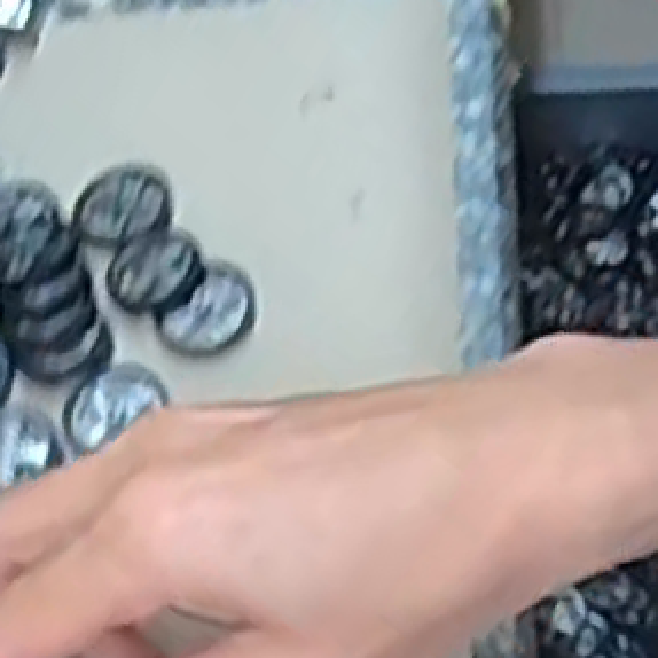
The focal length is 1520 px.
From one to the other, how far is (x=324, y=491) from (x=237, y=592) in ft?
0.082

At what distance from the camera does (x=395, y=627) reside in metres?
0.279

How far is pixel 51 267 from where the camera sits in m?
0.411

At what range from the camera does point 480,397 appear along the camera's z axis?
0.293 meters

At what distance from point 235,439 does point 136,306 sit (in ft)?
0.414

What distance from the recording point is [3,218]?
0.426 metres

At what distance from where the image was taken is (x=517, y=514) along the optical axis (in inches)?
10.93

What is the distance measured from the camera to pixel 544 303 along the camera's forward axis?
0.892m

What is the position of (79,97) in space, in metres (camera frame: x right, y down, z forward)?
(-0.074, -0.068, 0.451)

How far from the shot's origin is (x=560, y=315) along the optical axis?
0.892 metres

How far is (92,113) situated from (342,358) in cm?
11.2

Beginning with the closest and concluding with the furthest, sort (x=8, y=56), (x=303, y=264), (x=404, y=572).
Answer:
1. (x=404, y=572)
2. (x=303, y=264)
3. (x=8, y=56)

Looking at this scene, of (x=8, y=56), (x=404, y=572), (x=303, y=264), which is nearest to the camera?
(x=404, y=572)

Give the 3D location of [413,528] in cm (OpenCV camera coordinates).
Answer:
(1.5, 3.6, 27.6)

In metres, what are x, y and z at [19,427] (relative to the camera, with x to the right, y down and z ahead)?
(-0.081, 0.025, 0.392)

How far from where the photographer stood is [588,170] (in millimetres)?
945

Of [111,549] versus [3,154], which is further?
[3,154]

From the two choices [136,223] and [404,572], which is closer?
[404,572]

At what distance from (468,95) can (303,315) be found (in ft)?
0.291

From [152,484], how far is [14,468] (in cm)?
10.9

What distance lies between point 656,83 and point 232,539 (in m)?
0.710

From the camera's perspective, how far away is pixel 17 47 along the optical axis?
0.468m

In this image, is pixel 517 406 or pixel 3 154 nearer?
pixel 517 406
